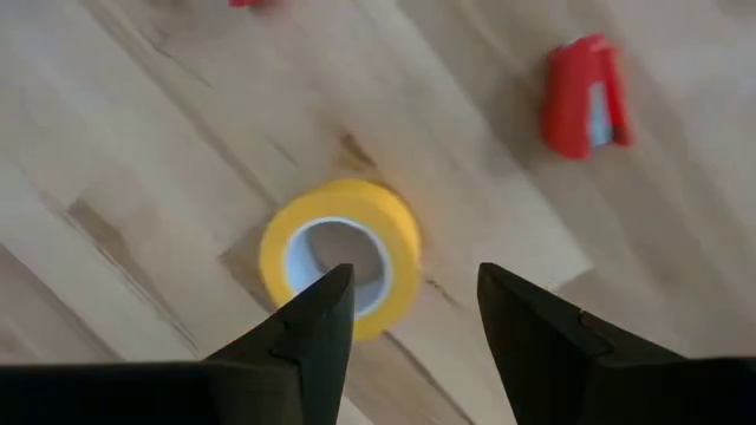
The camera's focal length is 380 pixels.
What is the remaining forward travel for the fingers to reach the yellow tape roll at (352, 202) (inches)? That'd be 1.6 inches.
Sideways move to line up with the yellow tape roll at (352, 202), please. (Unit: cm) Roughly 2.3 centimeters left.
